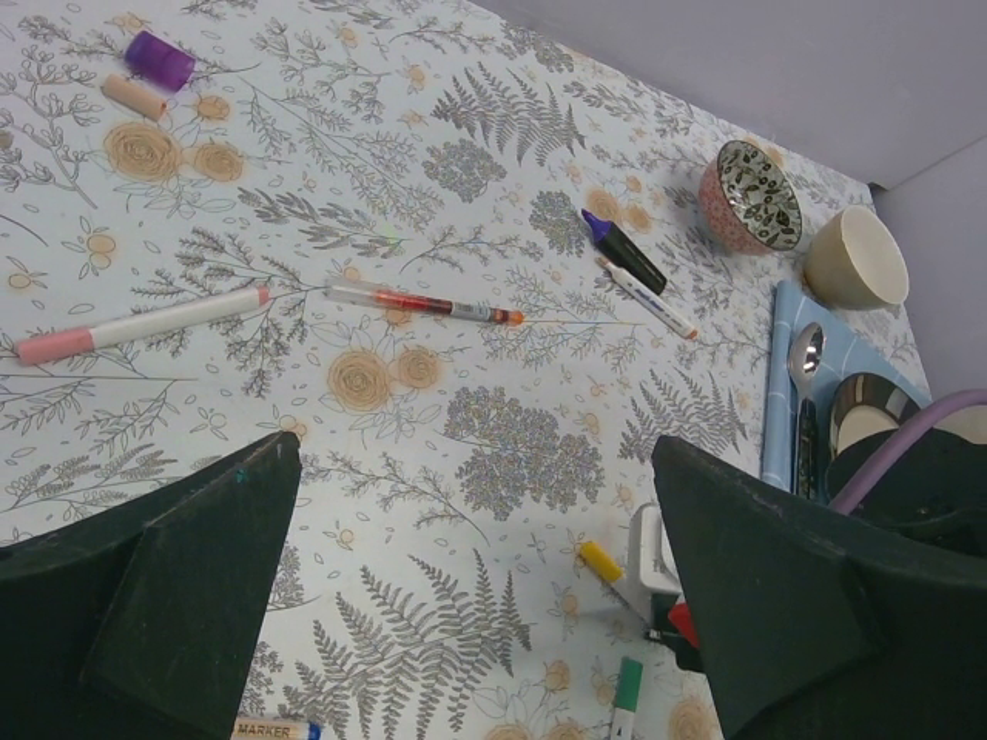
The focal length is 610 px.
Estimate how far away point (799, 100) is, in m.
0.689
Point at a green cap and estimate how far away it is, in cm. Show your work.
Location: (628, 685)
Endpoints: (624, 708), (633, 660)
Size in pixels = √((633 − 624)² + (708 − 660)²) = 49 px
Actual size ≈ 3.0 cm
Distance = focal length × actual size / size in pixels = 610 × 3.0 / 49 = 37.3 cm
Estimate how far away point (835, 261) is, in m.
0.618
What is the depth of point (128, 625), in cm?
7.9
